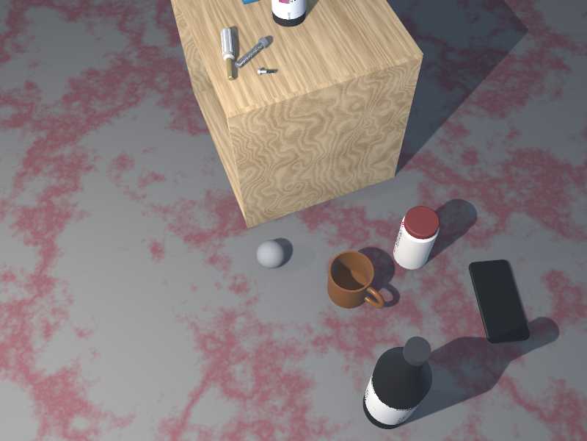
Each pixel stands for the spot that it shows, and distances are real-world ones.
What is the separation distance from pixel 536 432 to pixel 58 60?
4.008 feet

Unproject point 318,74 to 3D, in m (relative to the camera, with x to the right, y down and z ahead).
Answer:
(0.037, -0.214, 0.847)

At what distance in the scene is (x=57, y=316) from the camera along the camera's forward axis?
3.321 feet

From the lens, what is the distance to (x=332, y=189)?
3.578 ft

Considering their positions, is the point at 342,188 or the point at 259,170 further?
the point at 342,188

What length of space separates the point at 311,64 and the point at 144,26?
67.1 centimetres

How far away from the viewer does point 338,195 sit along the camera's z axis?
1117 mm

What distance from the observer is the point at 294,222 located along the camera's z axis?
109.6 cm

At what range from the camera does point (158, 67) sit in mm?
1298

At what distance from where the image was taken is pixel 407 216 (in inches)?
37.31

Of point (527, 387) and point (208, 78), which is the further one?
point (208, 78)

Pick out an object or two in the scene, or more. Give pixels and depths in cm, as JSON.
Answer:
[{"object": "bolt", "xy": [252, 52], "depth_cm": 85.6}, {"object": "bottle", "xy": [398, 384], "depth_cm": 72.7}]

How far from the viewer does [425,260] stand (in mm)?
1029

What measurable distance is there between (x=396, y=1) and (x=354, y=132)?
0.594m

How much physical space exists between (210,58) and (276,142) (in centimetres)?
16.0

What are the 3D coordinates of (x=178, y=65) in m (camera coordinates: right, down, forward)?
(-0.259, -0.348, 1.299)

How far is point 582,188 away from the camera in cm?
112.0

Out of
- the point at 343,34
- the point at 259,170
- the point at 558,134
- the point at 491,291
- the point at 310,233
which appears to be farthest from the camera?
the point at 558,134
